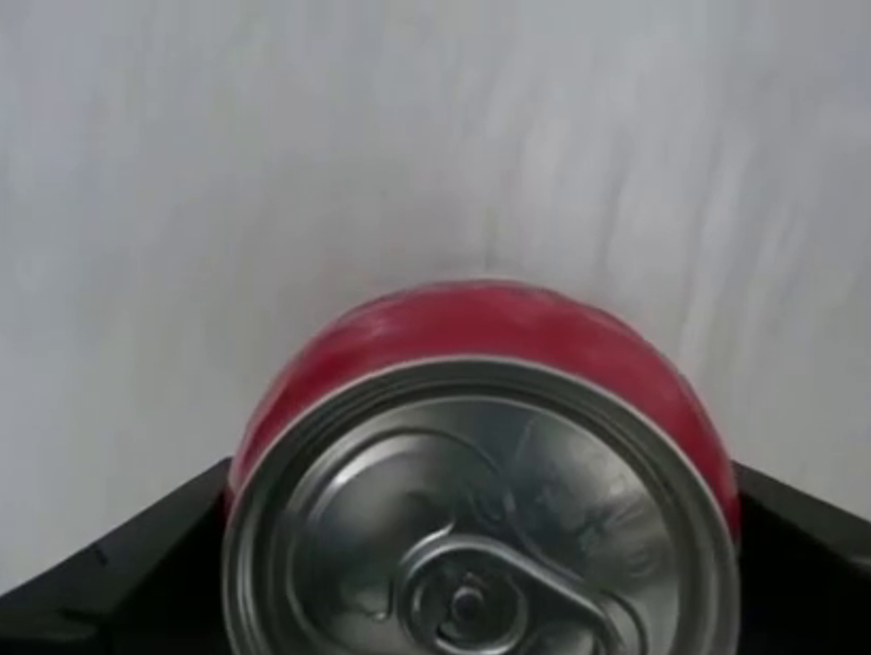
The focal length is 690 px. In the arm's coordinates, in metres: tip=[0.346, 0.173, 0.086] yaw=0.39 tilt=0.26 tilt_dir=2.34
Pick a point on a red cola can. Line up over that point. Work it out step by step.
Red cola can: at (479, 562)
Where the gripper would land: (465, 498)
Error right in the picture ≈ 0.001 m
Error up in the picture ≈ 0.003 m
Picture right, in the arm's axes = (cos(yaw), sin(yaw)) = (cos(0.39), sin(0.39)) = (0.925, 0.380)
Picture up, in the arm's axes = (-sin(yaw), cos(yaw)) = (-0.380, 0.925)
Move = error right × picture right + error up × picture up = 0.001 × (0.925, 0.380) + 0.003 × (-0.380, 0.925) = (0.000, 0.003) m
New position = tip + move = (0.346, 0.173) + (0.000, 0.003) = (0.346, 0.176) m
Distance to move = √(0.000² + 0.003²) = 0.003 m
Already lined up (within 0.02 m)? 0.003 < 0.02, so yes
